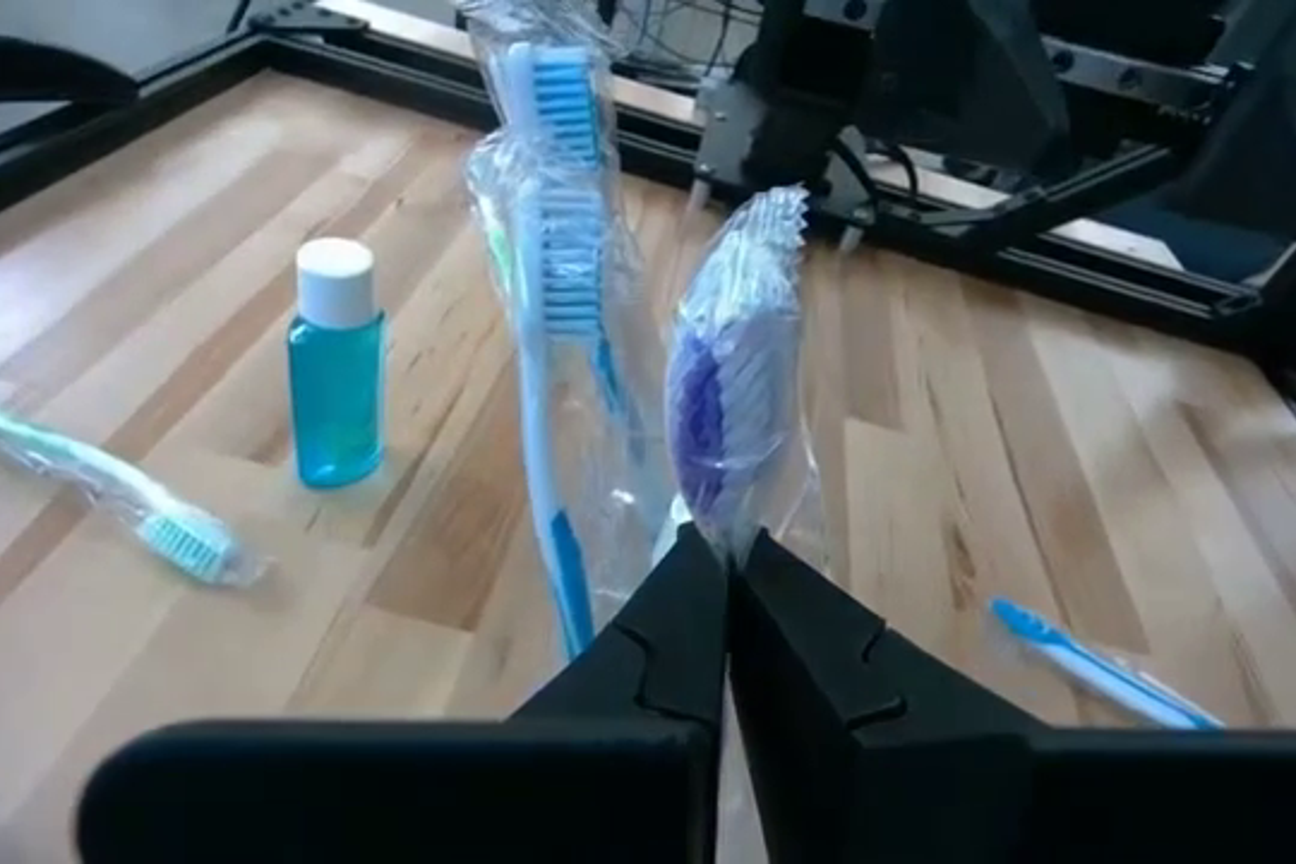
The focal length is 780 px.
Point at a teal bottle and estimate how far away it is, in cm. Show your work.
Pixel: (337, 349)
Edges: (288, 362), (382, 364)
Span in pixels = sqrt((382 - 288)**2 + (364 - 362)**2) = 94 px
Physical span ~ 2.9 cm
Distance = focal length * physical span / span in pixels = 780 * 2.9 / 94 = 24.1 cm
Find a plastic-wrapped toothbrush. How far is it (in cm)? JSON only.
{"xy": [181, 531], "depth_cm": 24.4}
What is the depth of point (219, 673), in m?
0.227
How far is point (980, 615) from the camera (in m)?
0.314
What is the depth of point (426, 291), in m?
0.387
